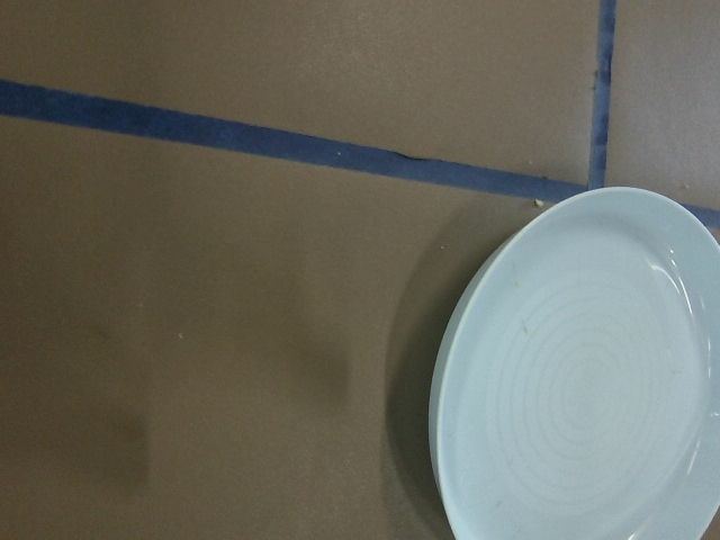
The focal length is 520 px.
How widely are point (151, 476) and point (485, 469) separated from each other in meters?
0.130

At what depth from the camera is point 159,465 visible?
6.60 inches

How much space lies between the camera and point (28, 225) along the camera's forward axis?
150 mm

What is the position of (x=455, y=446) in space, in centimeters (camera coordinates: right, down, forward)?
(3.8, 7.0, 21.0)

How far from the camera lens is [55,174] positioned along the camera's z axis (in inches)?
5.99

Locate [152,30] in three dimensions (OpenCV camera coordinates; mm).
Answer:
(-64, -75, 161)

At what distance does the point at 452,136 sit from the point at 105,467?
168mm

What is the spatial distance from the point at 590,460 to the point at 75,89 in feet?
0.834

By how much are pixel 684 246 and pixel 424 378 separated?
0.478 feet

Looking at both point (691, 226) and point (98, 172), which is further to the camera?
point (691, 226)

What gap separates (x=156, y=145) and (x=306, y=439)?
0.112m

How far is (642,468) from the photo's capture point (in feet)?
0.849

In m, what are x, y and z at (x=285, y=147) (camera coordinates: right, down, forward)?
(-0.026, -0.043, 0.180)

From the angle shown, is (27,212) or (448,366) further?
(448,366)

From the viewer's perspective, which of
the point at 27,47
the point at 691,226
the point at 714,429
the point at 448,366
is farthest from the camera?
the point at 714,429

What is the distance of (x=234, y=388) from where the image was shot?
17.7 centimetres

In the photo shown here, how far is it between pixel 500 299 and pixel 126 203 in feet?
0.472

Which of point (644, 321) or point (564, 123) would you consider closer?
point (564, 123)

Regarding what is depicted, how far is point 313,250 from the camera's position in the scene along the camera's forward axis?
18.6cm

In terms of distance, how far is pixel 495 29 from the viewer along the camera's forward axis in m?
0.213

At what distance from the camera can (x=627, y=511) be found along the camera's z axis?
0.254m

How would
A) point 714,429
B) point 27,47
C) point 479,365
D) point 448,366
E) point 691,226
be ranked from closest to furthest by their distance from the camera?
point 27,47 < point 448,366 < point 479,365 < point 691,226 < point 714,429

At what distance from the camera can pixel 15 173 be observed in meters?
0.148
